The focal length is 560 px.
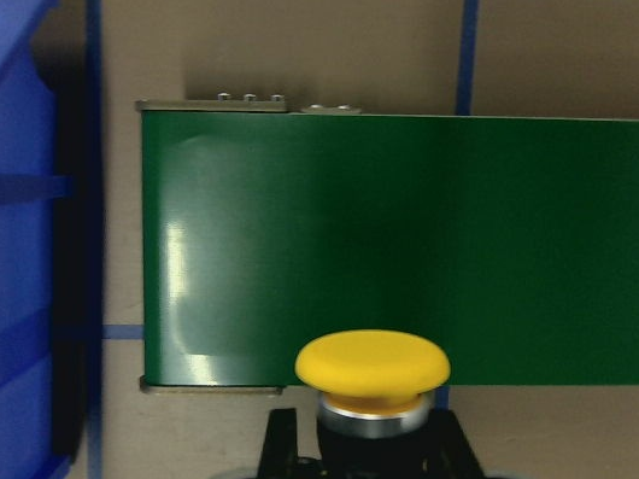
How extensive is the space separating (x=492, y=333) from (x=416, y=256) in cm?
5.7

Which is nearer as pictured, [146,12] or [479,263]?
[479,263]

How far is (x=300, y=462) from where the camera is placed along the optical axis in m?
0.149

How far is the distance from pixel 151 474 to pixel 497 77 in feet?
1.114

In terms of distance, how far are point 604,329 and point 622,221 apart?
0.057 m

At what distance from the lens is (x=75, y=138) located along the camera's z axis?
0.341m

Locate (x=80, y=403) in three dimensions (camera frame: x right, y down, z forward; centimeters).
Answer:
(-15.5, 10.6, 36.3)

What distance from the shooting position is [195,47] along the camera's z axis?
1.108 ft

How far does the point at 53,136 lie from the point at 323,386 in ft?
0.867

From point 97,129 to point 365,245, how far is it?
0.601ft

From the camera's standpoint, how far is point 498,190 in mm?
280

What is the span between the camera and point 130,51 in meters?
0.337

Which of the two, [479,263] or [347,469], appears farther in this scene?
[479,263]

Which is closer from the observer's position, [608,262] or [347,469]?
[347,469]

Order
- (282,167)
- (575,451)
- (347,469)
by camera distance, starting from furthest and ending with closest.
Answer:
(575,451) → (282,167) → (347,469)

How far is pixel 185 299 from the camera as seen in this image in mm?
283

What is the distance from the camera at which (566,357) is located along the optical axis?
29.1cm

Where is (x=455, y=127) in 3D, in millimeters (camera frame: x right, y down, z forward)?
(67, -56, 275)

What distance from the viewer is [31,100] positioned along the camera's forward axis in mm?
307

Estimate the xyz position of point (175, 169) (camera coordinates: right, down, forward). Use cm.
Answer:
(-7.0, -3.4, 27.4)

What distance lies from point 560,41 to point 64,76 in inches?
11.94

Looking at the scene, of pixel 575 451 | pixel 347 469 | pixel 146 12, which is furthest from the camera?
pixel 575 451

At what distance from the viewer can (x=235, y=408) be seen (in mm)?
366
